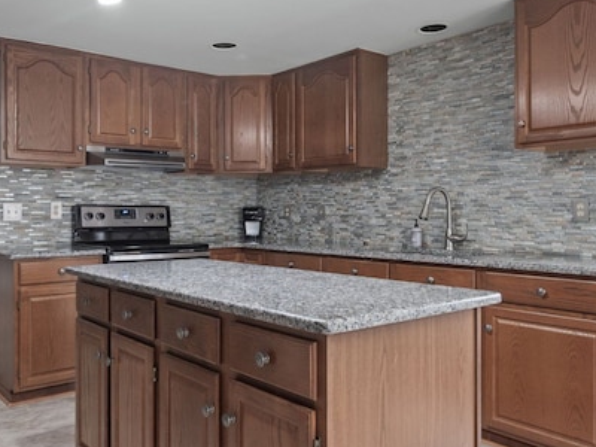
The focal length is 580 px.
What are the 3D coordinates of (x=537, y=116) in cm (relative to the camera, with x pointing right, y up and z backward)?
(114, 51, -282)

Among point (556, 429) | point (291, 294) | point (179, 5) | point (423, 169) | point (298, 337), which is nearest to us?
point (298, 337)

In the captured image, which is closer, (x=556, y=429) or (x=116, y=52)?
(x=556, y=429)

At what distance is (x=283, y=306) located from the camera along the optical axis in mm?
1405

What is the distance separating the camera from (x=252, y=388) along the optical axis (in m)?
1.45

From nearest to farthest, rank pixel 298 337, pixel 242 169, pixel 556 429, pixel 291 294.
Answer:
pixel 298 337, pixel 291 294, pixel 556 429, pixel 242 169

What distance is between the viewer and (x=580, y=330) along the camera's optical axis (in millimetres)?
2430

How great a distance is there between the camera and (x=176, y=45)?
12.2ft

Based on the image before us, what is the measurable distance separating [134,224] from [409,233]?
81.9 inches

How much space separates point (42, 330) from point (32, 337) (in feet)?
0.23

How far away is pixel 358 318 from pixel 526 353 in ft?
5.43

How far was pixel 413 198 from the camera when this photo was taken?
385cm

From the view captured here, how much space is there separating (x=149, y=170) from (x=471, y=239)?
249 cm

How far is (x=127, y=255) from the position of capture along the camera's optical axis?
371 cm

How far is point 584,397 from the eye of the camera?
8.00 ft

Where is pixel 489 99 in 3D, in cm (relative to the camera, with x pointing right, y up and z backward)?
(110, 72, -340)

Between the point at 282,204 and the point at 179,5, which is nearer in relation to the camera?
the point at 179,5

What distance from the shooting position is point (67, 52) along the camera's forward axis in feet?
12.4

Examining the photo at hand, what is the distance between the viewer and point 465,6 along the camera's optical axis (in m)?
3.08

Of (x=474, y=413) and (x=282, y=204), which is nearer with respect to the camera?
(x=474, y=413)

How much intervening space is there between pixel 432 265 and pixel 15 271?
2347mm

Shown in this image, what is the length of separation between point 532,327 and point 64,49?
10.6 ft

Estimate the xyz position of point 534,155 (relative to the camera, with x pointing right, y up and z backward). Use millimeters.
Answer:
(1270, 366, -3176)
